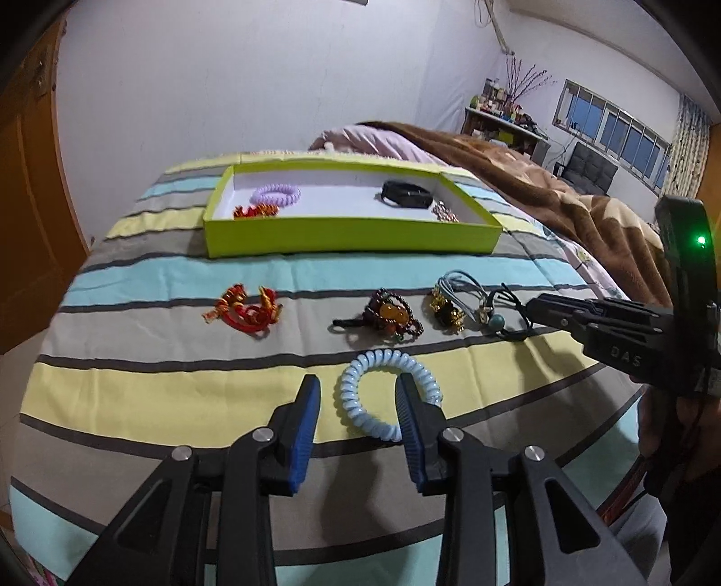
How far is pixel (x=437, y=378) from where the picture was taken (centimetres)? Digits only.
15.8

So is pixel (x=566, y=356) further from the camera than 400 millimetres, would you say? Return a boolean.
false

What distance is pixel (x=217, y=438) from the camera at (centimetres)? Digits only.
11.2

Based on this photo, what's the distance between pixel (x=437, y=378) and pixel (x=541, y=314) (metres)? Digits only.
0.101

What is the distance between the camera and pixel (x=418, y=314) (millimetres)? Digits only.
193

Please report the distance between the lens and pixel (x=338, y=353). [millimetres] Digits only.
161

